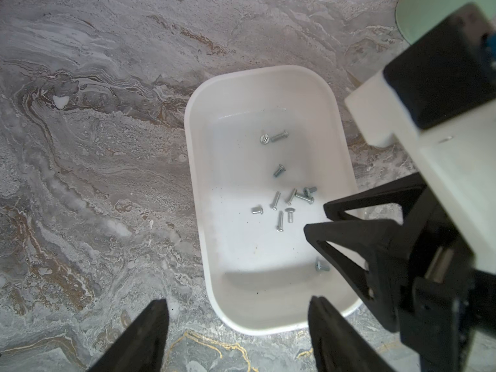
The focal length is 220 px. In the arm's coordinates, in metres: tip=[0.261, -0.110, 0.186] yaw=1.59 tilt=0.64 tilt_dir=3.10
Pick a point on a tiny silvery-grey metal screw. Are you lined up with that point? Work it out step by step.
Tiny silvery-grey metal screw: pixel (283, 134)
Going straight down, the gripper lands at: (233, 252)
Gap right in the image: about 0.067 m
Gap up in the image: about 0.139 m
Image right, in the arm's axes = (cos(yaw), sin(yaw)) = (cos(1.59), sin(1.59)) = (-0.019, 1.000)
Image up, in the arm's axes = (-sin(yaw), cos(yaw)) = (-1.000, -0.019)
Move = gap right * image right + gap up * image up = 0.067 * (-0.019, 1.000) + 0.139 * (-1.000, -0.019) = (-0.140, 0.064) m
Target = tip + move = (0.261, -0.110) + (-0.140, 0.064) = (0.121, -0.046) m
Length of the move = sqrt((-0.140)^2 + 0.064^2) = 0.154 m
Lined up (within 0.02 m)? 0.154 >= 0.02, so no
